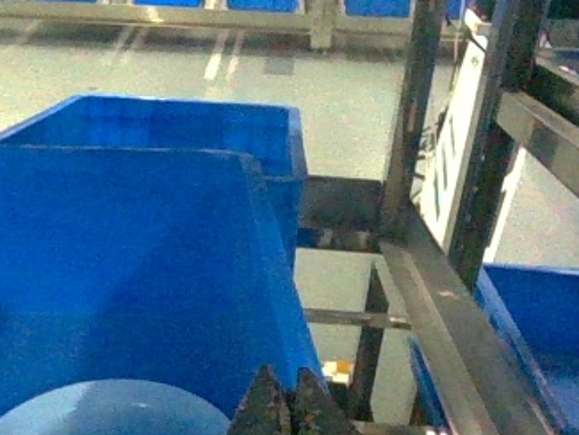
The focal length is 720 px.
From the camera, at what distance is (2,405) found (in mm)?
526

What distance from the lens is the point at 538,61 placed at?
0.95 m

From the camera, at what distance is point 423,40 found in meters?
0.99

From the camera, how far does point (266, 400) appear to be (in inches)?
3.51

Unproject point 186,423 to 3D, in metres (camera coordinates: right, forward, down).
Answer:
(-0.075, 0.514, 0.150)

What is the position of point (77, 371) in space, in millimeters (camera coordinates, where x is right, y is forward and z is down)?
(-175, 574, 127)

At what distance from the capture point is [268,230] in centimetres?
48.9

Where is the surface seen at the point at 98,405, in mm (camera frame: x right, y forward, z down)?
(-142, 519, 140)

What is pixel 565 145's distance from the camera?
717mm

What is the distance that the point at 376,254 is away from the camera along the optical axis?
1.05 m

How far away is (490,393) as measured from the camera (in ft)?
2.10

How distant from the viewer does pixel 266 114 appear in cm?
106.3
